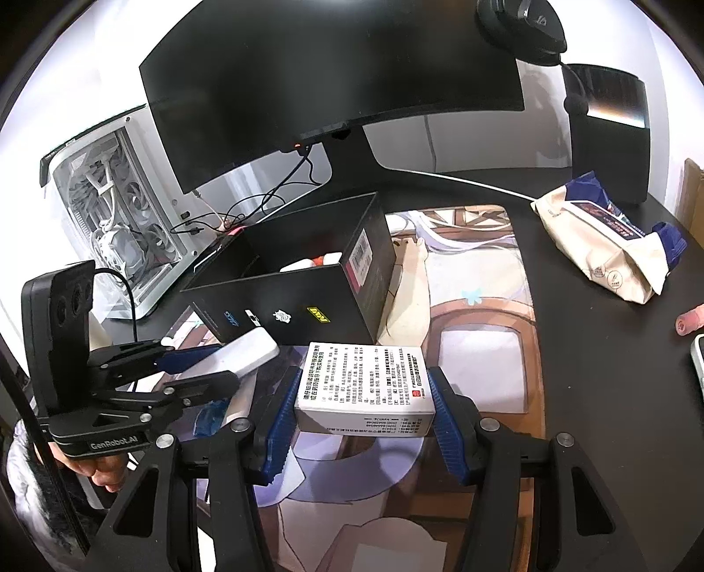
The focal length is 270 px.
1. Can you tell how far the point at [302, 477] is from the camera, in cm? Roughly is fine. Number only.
13
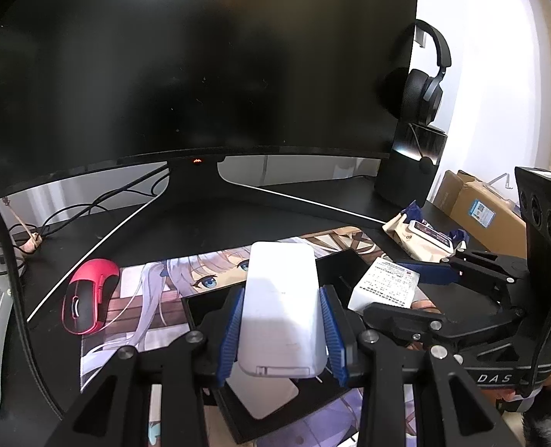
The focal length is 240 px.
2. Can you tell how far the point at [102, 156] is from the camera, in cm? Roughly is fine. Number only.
19
